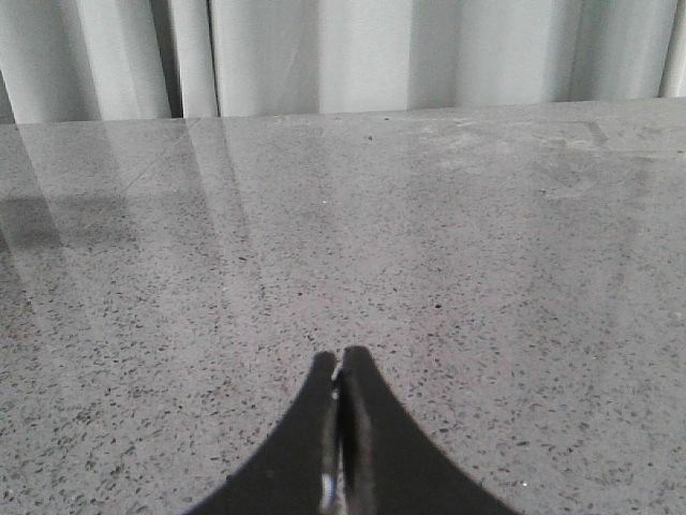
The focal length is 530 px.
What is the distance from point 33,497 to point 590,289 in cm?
26.6

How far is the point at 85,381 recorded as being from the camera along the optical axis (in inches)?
9.31

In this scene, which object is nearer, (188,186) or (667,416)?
(667,416)

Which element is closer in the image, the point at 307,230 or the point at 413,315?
the point at 413,315

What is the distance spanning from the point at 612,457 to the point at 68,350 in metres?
0.24

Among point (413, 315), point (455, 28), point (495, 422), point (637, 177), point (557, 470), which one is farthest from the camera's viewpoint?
point (455, 28)

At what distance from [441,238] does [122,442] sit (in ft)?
0.71

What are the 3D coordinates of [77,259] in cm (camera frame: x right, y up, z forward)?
(-16.7, -0.9, 34.0)

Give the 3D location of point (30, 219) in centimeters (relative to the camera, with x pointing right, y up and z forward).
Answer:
(-23.2, 1.9, 39.9)

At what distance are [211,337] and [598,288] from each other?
20.3 centimetres

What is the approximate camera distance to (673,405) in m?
0.21

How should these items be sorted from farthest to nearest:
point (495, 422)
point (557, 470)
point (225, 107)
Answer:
point (225, 107) → point (495, 422) → point (557, 470)

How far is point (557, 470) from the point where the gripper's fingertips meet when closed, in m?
0.11

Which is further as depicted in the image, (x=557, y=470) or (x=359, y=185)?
(x=359, y=185)

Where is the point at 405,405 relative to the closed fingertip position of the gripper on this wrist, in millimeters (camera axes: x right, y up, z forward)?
(24, -33, 98)

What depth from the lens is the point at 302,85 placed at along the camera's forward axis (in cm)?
64.6

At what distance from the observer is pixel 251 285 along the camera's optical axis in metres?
0.30

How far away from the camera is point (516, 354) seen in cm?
23.9

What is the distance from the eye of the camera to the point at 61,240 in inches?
14.37

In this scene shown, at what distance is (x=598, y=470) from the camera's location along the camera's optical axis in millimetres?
184

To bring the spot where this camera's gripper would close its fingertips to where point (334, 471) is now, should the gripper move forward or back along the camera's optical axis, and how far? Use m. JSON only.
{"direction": "back", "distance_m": 0.031}

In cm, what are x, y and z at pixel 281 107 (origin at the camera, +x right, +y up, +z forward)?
(-7.2, 17.1, 66.0)

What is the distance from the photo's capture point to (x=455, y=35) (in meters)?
0.61

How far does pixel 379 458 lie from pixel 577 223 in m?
0.32

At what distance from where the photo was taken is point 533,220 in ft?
1.18

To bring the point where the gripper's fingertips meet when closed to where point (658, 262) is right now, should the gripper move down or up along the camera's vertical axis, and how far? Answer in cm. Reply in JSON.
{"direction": "up", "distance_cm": 2.2}

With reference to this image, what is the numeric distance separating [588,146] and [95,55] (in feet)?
1.82
